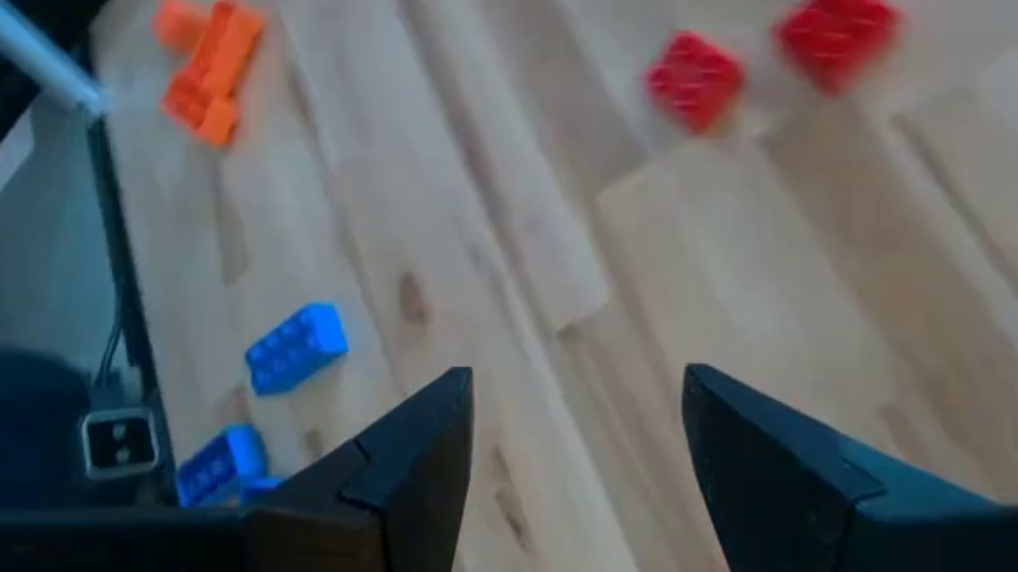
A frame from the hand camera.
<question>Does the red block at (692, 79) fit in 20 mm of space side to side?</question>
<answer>nope</answer>
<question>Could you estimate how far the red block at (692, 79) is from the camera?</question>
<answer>about 240 mm</answer>
